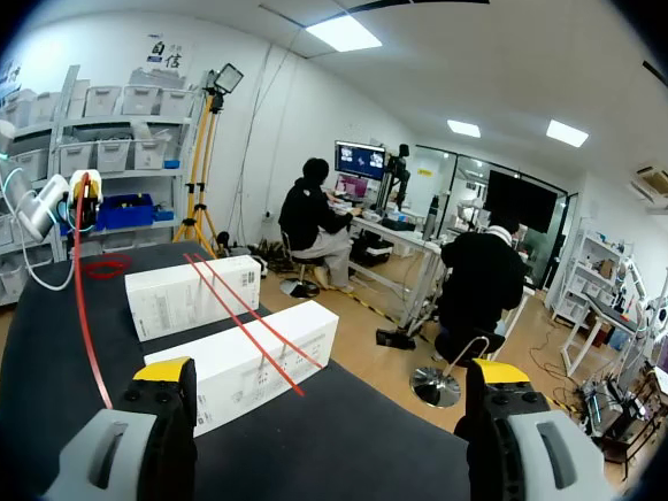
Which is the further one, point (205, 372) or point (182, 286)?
point (182, 286)

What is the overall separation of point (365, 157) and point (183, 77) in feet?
6.818

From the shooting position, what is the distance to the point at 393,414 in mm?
312

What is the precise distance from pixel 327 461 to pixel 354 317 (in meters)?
1.793

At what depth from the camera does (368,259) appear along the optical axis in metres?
3.288

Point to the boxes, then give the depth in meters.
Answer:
(244, 362), 0.237 meters

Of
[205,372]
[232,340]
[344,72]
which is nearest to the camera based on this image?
[205,372]

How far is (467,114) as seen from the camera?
3.013m

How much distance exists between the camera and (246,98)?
7.152 feet

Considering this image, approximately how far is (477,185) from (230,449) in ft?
20.201

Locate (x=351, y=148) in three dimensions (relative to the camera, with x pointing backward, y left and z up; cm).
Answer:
(-242.6, -18.4, 108.6)

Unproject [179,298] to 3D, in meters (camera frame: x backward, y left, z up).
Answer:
(-0.361, 0.272, -0.082)

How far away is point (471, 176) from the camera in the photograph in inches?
199.74

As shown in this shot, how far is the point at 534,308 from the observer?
9.344ft

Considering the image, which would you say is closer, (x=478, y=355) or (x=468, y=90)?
(x=478, y=355)

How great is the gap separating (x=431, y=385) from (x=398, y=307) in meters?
1.011

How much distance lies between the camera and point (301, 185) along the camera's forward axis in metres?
1.871

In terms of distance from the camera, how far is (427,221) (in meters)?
1.740
